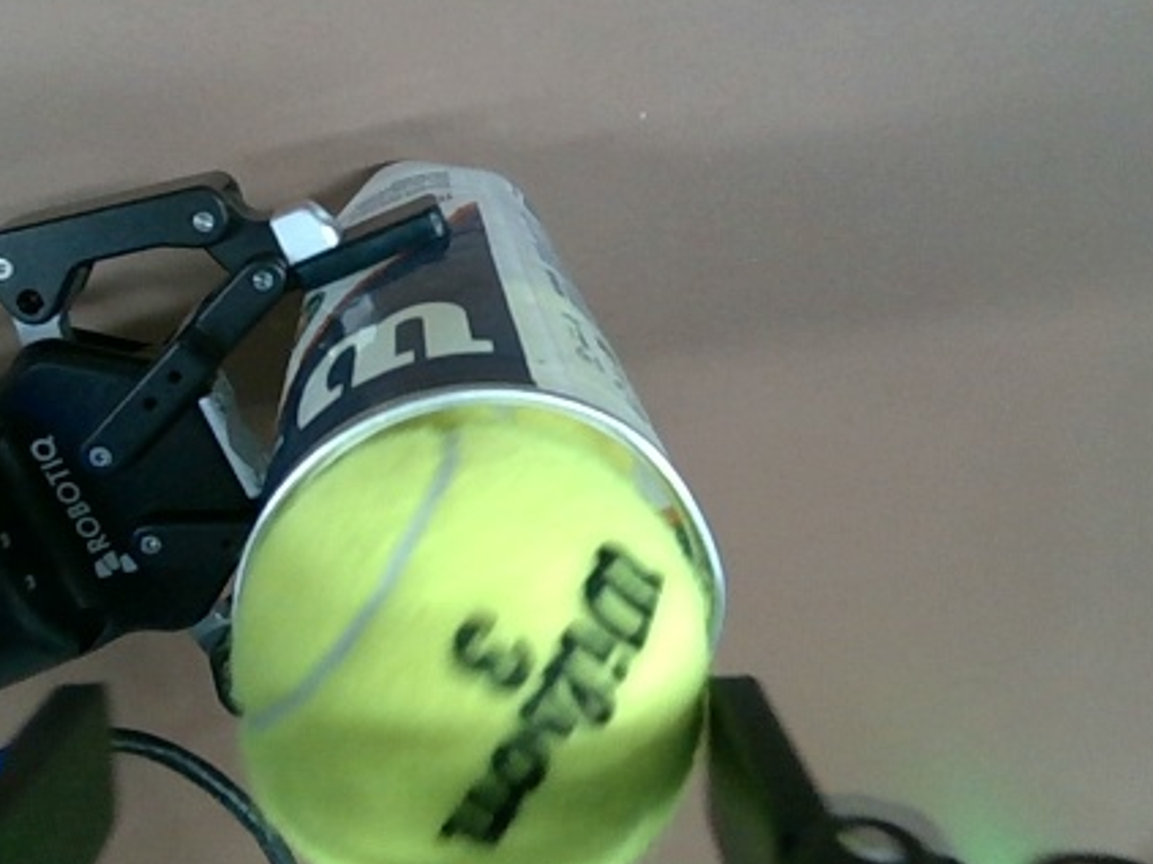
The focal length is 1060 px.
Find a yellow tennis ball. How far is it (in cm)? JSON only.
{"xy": [470, 620], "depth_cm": 13.0}
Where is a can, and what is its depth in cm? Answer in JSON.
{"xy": [464, 320], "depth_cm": 18.2}
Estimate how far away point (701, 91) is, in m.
0.345
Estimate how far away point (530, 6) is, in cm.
32.9
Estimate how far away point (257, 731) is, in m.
0.138
